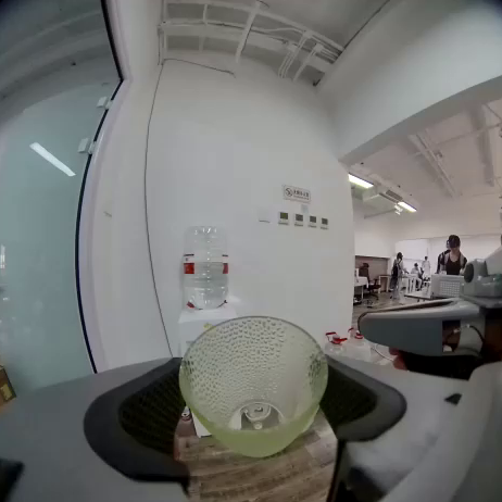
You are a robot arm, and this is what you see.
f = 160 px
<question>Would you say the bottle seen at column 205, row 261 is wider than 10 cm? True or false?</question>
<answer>True.</answer>
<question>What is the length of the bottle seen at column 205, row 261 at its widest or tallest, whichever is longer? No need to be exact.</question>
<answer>About 44 cm.</answer>
